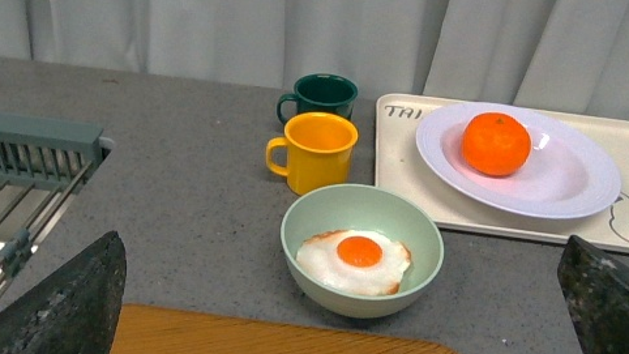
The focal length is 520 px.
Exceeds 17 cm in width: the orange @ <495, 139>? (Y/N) N.
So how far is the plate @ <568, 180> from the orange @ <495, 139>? 11.5 cm.
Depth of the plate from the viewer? 60.7 cm.
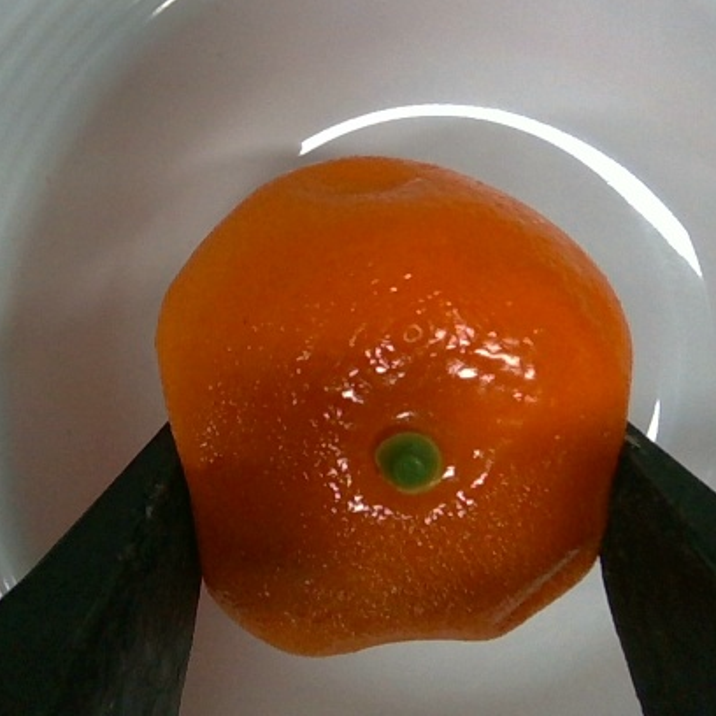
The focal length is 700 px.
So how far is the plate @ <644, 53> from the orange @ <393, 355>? 9.0 cm.
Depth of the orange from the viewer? 7.9 cm.
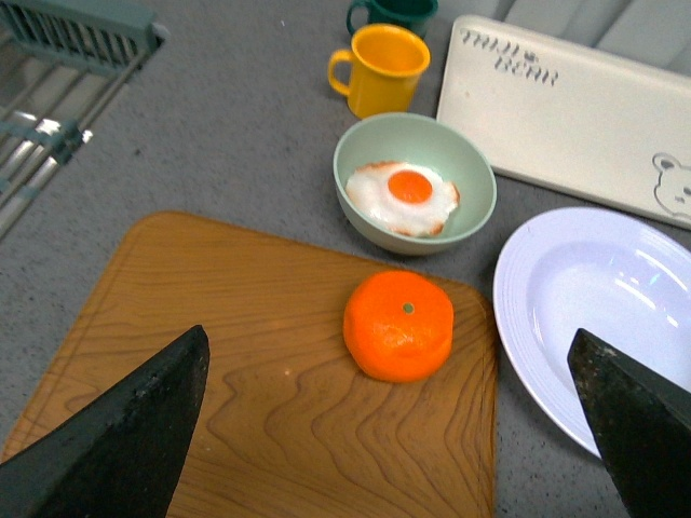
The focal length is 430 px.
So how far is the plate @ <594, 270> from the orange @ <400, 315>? 22.2 cm.
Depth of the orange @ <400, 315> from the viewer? 26.5 cm.
